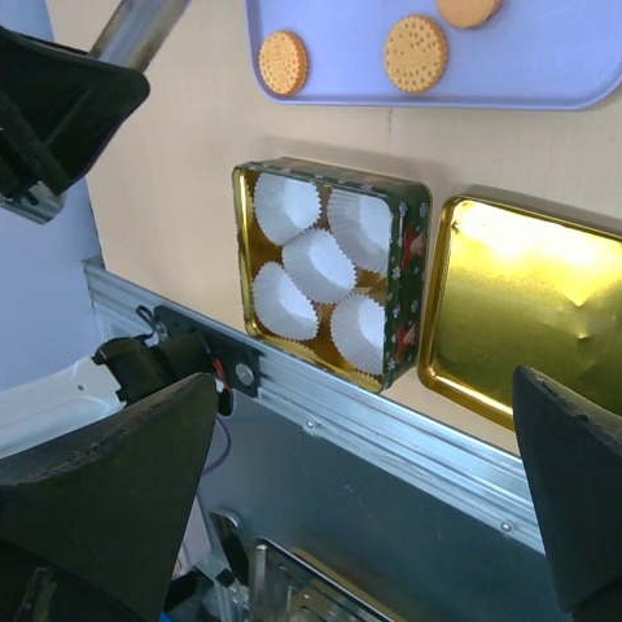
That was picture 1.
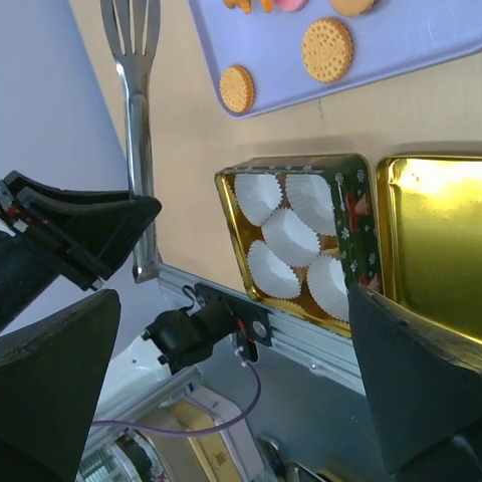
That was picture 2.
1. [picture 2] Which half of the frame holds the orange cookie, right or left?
Right.
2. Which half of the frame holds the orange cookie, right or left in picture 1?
Right.
